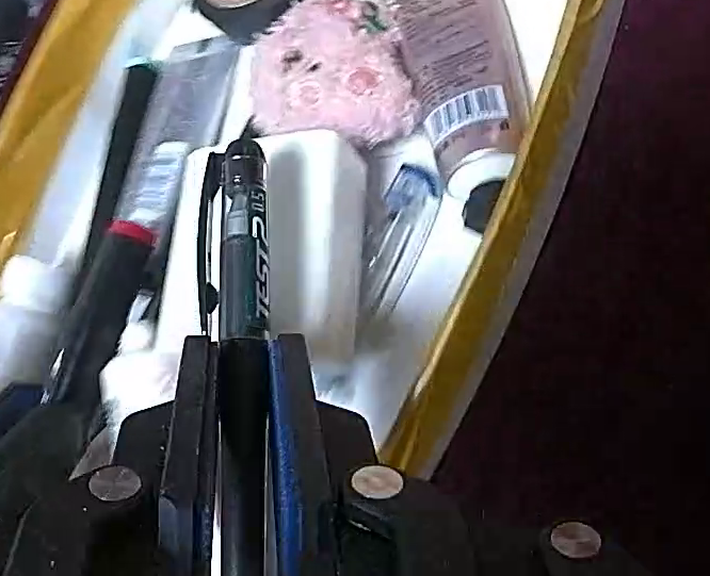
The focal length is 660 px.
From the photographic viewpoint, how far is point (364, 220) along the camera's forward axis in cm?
18.0

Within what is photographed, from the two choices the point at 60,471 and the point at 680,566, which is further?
the point at 60,471

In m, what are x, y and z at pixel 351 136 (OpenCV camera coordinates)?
(-0.001, -0.039, 0.169)

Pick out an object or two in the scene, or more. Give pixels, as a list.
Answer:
- clip [204, 237]

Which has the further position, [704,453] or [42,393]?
[42,393]

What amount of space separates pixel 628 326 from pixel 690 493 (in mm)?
42

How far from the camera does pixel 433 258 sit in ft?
0.558

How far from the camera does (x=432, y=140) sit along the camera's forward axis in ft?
0.526

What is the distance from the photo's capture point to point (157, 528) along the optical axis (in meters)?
0.080

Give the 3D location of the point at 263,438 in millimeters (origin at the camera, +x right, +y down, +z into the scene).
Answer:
(-16, 28, 118)

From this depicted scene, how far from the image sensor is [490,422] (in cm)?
15.6

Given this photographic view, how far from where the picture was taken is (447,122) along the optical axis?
0.157m

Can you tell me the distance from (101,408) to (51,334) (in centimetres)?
5.9

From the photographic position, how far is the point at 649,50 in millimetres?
155

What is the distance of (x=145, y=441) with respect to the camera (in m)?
0.095

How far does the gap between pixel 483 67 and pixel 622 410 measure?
0.292 ft

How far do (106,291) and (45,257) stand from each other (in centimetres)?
7.1

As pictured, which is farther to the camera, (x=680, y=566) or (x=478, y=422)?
(x=478, y=422)
